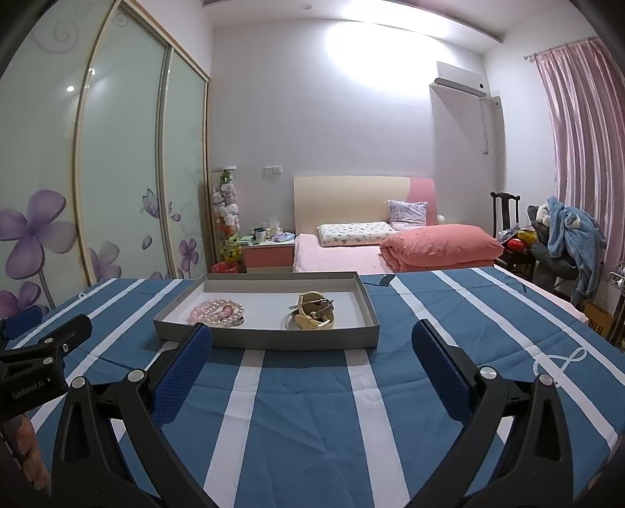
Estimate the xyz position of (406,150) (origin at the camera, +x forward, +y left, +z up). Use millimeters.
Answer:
(2213, -977, 1072)

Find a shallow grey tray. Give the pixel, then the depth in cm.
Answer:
[270, 339], 28.8 cm

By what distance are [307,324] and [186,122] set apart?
6.941 feet

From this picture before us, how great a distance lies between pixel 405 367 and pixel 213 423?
220 millimetres

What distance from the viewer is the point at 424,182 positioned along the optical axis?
2228 millimetres

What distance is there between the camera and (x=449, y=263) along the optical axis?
115.8cm

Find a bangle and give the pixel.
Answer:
(324, 301)

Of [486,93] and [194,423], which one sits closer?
[194,423]

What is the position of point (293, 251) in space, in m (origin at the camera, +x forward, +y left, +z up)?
(2.070, 0.155, 0.024)

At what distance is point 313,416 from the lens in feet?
0.629

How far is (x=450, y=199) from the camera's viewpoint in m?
2.340

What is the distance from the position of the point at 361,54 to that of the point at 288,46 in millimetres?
802

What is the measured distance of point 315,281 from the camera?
0.480 metres

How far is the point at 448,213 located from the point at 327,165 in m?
1.444

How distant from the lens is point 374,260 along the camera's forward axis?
1.581 meters

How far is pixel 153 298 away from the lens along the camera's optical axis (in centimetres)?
43.9

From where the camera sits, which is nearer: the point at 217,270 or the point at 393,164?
the point at 217,270

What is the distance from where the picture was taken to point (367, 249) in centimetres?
179.2

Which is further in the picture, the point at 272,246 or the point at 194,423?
the point at 272,246
